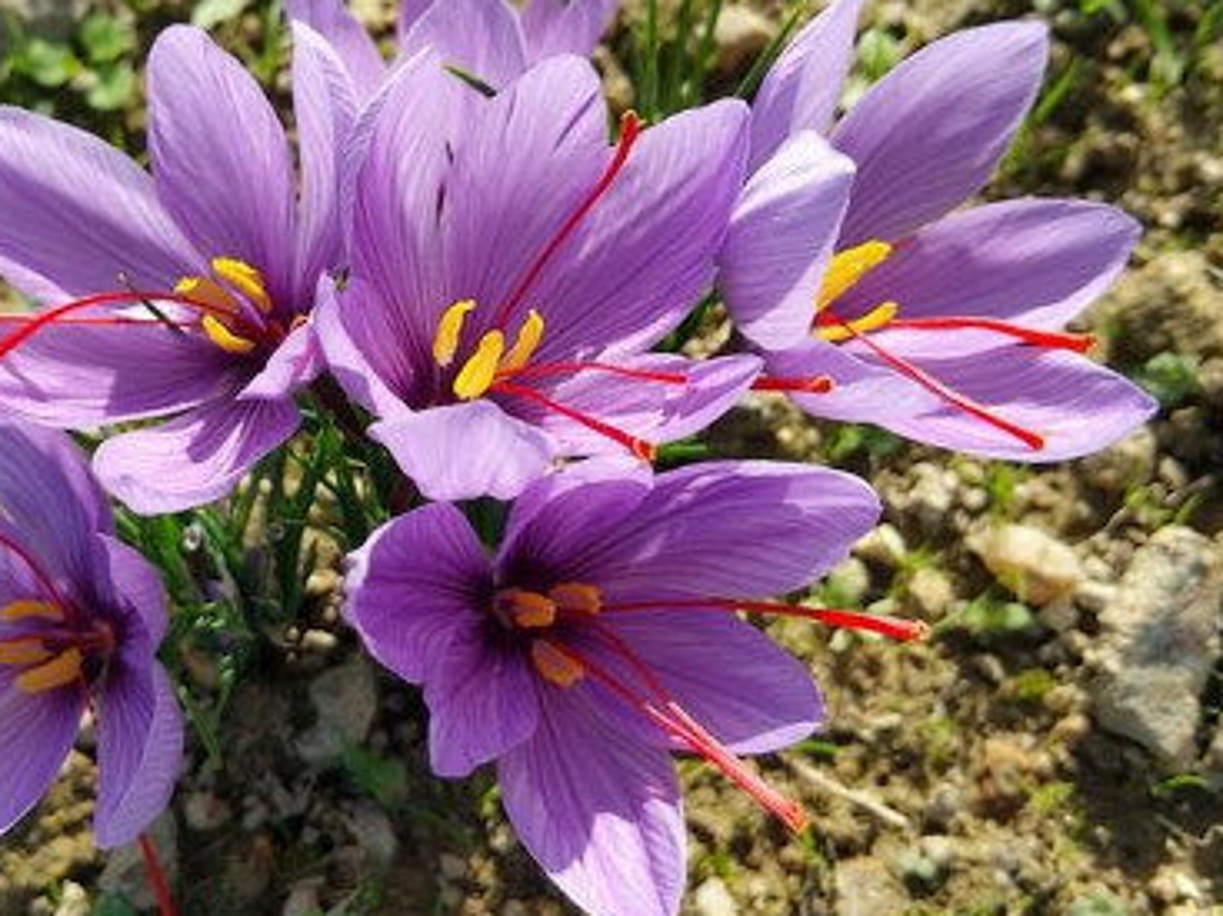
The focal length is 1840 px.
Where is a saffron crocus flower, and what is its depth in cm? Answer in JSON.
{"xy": [614, 654], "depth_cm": 20.9}
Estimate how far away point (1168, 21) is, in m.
0.299
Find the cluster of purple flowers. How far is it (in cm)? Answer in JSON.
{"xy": [468, 394], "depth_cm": 19.5}
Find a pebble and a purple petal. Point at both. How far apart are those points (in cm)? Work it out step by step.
Pebble: pixel (1158, 644), depth ~ 26.0 cm
Purple petal: pixel (1004, 264), depth ~ 21.4 cm
Gap across the image ~ 6.3 cm
Depth gap = 26.0 - 21.4 = 4.6 cm
Distance = sqrt(gap across the image**2 + depth gap**2) = sqrt(6.3**2 + 4.6**2) = 7.8 cm
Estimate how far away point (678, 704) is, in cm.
20.5
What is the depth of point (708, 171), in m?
0.190
